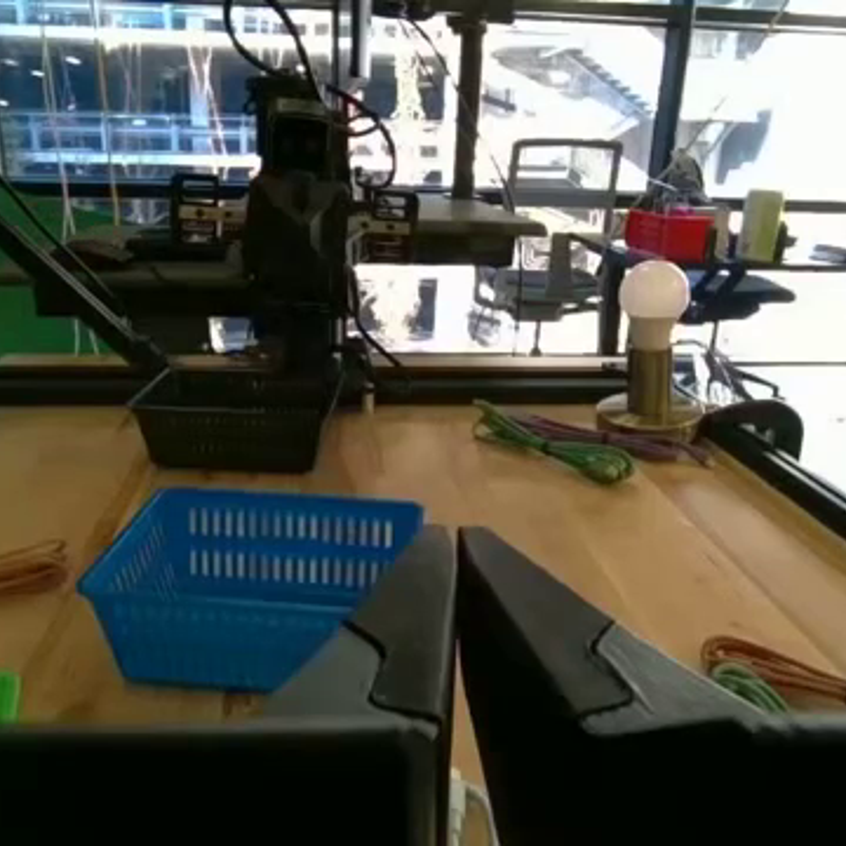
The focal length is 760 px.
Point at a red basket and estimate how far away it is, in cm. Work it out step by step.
Position in the image: (670, 233)
Opposite edges: (625, 233), (710, 237)
Apparent size = sqrt((710 - 625)**2 + (237 - 233)**2) = 85 px
Physical size ~ 27.2 cm
Distance = focal length * physical size / apparent size = 760 * 27.2 / 85 = 243.2 cm
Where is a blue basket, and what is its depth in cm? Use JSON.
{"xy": [238, 572], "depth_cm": 44.3}
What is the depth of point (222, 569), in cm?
44.3
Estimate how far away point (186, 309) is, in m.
1.097
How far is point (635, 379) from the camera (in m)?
0.699
